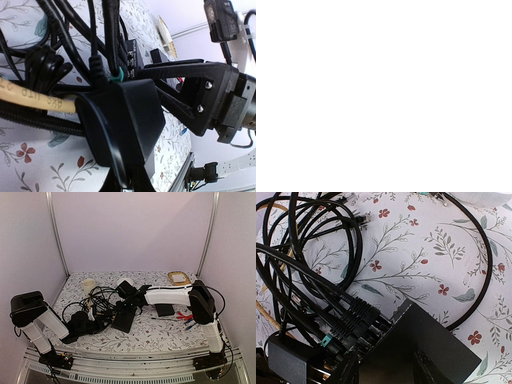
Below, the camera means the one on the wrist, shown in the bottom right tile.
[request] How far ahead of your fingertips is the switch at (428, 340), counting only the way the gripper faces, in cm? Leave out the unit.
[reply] 0.6
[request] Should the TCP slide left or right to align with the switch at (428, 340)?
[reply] right
